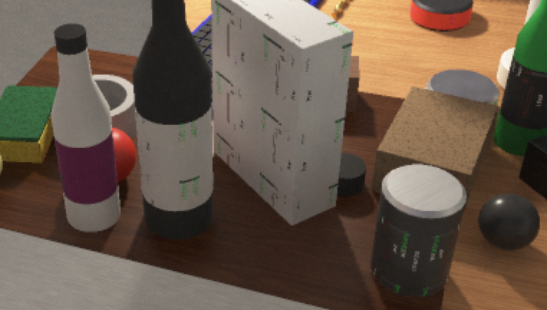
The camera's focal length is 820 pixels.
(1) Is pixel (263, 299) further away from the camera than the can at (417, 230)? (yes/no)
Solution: Yes.
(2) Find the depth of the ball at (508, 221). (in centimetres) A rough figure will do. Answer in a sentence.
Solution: The depth is 84 centimetres.
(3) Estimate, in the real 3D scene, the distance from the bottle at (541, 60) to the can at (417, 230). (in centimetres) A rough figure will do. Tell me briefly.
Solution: Close to 28 centimetres.
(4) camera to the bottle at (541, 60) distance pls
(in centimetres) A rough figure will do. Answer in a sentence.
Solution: It's about 92 centimetres away.
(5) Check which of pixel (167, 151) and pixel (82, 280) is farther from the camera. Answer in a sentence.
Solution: The more distant is pixel (82, 280).
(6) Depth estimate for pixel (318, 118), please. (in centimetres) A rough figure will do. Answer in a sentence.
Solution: The camera is 82 centimetres from pixel (318, 118).
